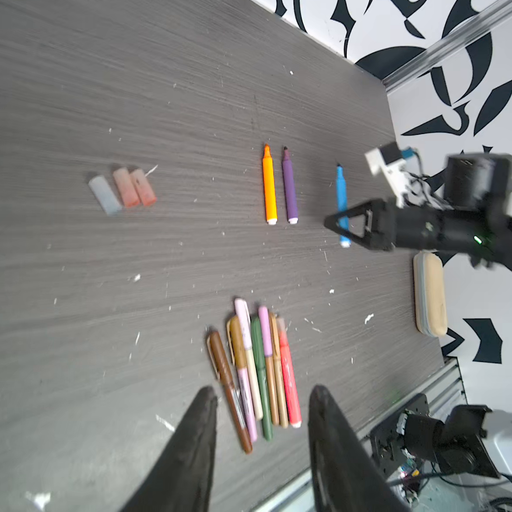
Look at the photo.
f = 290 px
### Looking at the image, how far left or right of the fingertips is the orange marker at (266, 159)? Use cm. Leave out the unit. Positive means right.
1.4

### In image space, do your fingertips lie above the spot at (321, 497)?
yes

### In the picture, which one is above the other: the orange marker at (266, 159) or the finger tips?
the orange marker at (266, 159)

